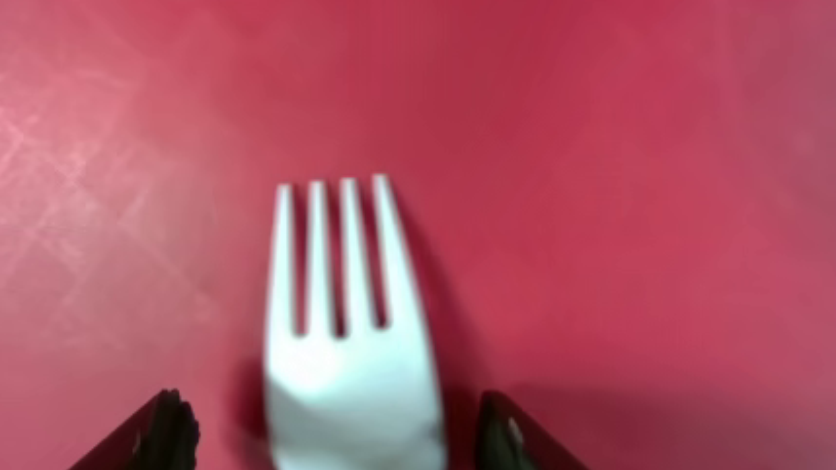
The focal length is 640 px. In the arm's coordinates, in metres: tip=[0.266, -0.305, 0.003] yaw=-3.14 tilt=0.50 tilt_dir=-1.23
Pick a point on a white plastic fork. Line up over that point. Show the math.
White plastic fork: at (353, 400)
Going straight down, the gripper lands at: (329, 426)
Error right in the picture: about 0.003 m
Error up in the picture: about 0.005 m
Picture right, in the arm's axes = (cos(yaw), sin(yaw)) = (cos(-3.14), sin(-3.14)) = (-1.000, -0.002)
Picture up, in the arm's axes = (-sin(yaw), cos(yaw)) = (0.002, -1.000)
Move = error right * picture right + error up * picture up = 0.003 * (-1.000, -0.002) + 0.005 * (0.002, -1.000) = (-0.003, -0.005) m
New position = tip + move = (0.266, -0.305) + (-0.003, -0.005) = (0.263, -0.310) m
Distance to move = sqrt((-0.003)^2 + (-0.005)^2) = 0.006 m
Lined up already (within 0.02 m)? 0.006 < 0.02, so yes
